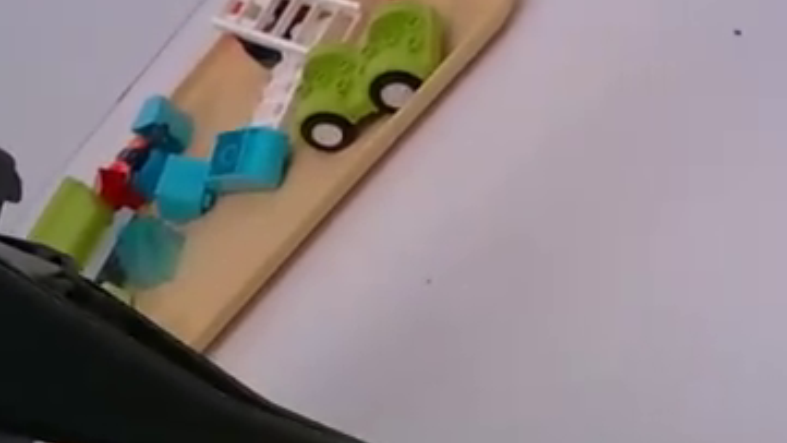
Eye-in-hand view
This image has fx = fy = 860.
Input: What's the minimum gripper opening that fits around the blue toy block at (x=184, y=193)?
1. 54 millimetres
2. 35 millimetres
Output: 2
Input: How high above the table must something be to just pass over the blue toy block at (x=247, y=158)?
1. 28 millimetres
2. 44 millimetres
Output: 1
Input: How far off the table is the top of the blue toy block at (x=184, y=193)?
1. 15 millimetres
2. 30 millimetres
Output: 2
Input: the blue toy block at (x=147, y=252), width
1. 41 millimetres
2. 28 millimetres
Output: 1
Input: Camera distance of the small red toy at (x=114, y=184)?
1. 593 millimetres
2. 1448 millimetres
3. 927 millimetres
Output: 1
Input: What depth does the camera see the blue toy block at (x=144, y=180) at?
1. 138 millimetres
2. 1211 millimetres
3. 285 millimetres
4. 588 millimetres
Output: 4
